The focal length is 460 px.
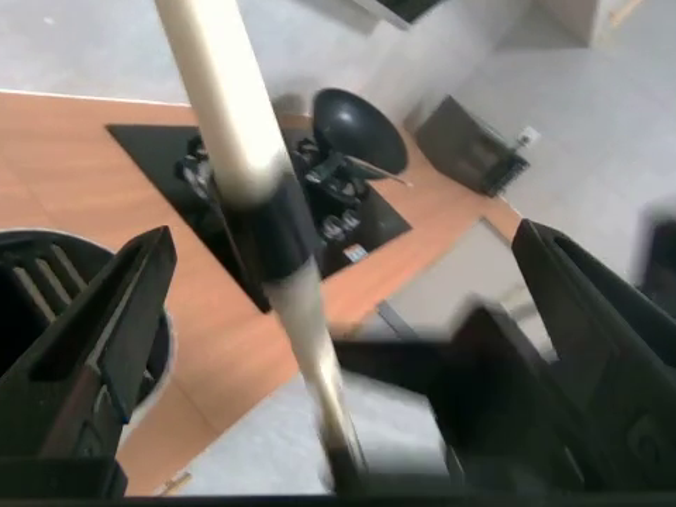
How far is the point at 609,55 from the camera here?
147.0 cm

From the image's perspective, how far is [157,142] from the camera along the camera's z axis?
0.794 m

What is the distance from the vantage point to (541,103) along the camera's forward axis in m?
1.575

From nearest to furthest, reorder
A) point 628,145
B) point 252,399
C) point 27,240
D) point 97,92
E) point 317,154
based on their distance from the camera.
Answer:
point 27,240, point 252,399, point 97,92, point 317,154, point 628,145

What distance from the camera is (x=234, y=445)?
129.8 cm

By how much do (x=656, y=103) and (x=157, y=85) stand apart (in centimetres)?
143.0

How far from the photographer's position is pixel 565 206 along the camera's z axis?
5.242 feet

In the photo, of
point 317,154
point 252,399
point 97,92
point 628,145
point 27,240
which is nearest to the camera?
point 27,240

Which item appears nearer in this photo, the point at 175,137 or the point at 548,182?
the point at 175,137

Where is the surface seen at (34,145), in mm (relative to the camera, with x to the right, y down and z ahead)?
(-411, -146, 598)

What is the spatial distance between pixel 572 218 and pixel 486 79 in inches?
22.19

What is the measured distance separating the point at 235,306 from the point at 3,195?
1.039 feet

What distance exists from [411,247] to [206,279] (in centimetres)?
59.9

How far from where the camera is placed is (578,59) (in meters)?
1.514

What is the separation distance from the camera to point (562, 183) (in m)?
1.577

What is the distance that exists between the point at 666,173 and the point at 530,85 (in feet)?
1.643

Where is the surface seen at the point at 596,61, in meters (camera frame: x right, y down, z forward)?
(0.809, -0.604, 1.489)

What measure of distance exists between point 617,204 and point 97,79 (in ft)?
5.016

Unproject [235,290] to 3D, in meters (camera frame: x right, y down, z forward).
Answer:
(-0.153, 0.056, 0.677)

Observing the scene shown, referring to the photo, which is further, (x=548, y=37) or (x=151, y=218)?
(x=548, y=37)

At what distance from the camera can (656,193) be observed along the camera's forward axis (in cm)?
148.5

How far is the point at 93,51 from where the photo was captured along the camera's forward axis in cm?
69.6

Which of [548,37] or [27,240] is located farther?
[548,37]
